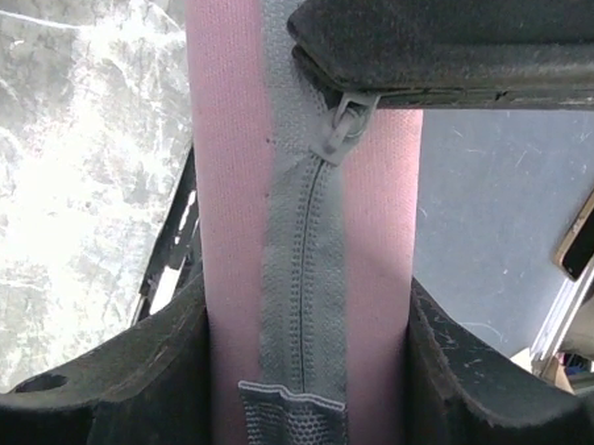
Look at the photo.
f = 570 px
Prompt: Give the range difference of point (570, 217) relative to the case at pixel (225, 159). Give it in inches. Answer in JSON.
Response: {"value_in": 19.6}

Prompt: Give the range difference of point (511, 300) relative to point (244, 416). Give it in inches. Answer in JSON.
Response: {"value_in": 18.9}

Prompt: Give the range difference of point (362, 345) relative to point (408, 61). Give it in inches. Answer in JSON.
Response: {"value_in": 0.8}

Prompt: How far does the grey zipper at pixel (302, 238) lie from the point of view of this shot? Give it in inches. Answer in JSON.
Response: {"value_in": 3.5}

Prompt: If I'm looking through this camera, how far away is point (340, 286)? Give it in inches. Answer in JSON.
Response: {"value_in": 3.6}

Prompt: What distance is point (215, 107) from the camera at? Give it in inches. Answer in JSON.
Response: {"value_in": 3.5}

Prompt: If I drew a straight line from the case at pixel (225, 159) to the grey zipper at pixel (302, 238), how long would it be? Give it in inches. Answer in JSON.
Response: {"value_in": 0.7}

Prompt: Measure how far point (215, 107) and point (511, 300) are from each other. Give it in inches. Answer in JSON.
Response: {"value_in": 21.8}

